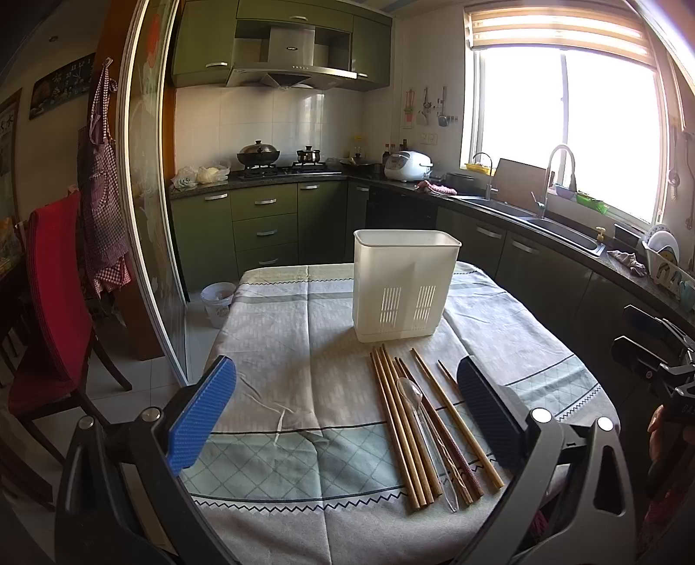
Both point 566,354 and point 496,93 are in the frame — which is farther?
point 496,93

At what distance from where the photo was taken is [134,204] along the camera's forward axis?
2.284ft

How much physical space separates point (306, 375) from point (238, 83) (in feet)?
7.423

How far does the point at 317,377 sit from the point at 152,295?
2.544ft

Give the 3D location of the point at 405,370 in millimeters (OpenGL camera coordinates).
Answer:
(84, -119, -352)

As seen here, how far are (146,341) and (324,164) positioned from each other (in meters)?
1.864

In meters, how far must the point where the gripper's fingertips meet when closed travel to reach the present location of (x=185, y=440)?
0.085

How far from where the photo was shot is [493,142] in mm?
1463

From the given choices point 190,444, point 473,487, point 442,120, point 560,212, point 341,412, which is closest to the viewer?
point 190,444

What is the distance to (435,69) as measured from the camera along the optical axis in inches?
59.03

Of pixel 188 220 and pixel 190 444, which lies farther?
pixel 188 220

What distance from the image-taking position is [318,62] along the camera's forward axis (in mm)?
1799

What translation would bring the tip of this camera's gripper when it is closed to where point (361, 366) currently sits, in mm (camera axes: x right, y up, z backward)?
(23, -79, -232)

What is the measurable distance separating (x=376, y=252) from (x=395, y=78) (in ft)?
7.697

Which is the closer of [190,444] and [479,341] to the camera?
[190,444]

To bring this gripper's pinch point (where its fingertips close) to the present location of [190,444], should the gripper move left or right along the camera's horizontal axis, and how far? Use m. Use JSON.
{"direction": "left", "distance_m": 0.053}

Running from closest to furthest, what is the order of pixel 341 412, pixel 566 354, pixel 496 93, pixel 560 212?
pixel 341 412 → pixel 566 354 → pixel 560 212 → pixel 496 93

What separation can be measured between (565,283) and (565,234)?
1.442 feet

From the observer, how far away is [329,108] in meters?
2.098

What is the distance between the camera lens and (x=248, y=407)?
28.5 centimetres

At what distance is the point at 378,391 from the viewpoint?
0.322 meters

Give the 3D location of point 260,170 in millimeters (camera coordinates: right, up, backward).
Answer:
(-646, 875, -1847)

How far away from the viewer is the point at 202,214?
1.517 m

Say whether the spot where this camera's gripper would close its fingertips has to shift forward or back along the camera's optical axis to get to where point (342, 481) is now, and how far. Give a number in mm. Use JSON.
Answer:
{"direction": "forward", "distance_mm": 82}

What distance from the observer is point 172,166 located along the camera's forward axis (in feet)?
5.166

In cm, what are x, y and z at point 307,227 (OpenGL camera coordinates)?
(-28.0, 42.9, -196.0)
